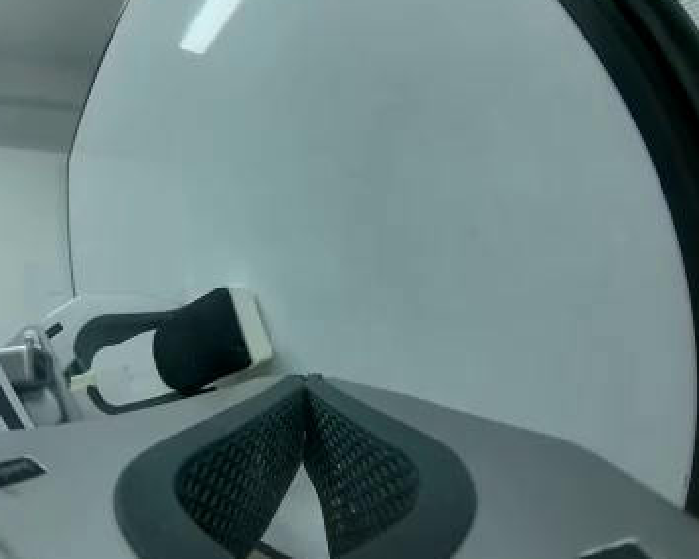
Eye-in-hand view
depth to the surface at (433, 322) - 13.2 centimeters.
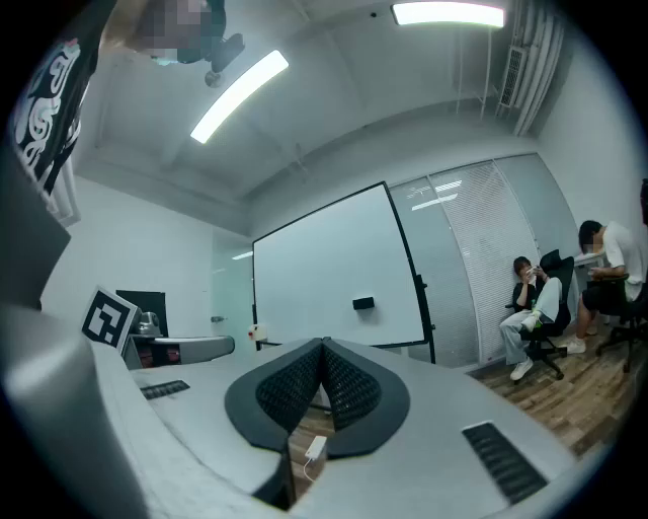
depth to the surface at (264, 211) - 283.7 centimeters.
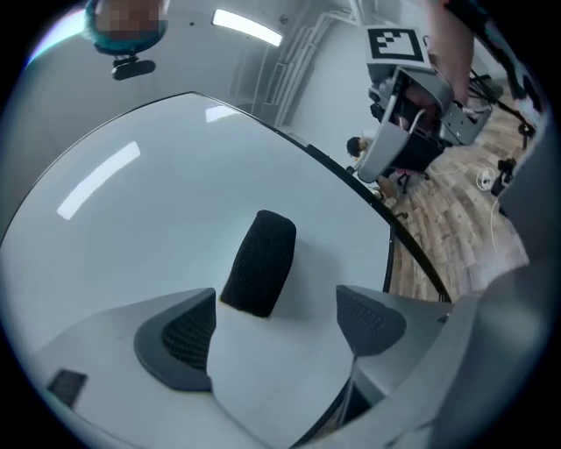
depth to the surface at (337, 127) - 238.4 centimeters.
